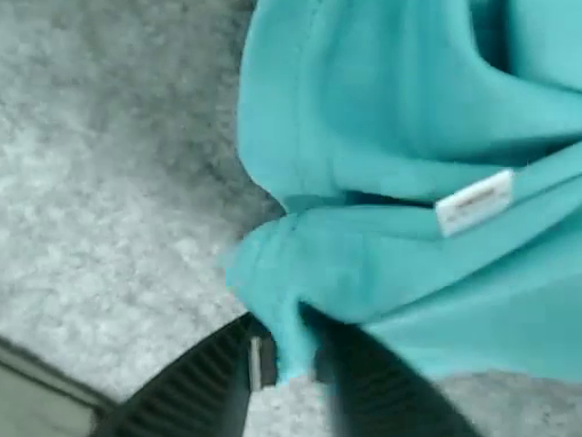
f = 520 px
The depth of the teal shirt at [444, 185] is 4.2 inches.
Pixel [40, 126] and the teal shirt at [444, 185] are 3.2 inches apart.
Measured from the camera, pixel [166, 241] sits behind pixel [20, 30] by 1.1 inches.
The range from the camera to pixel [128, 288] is 5.1 inches.
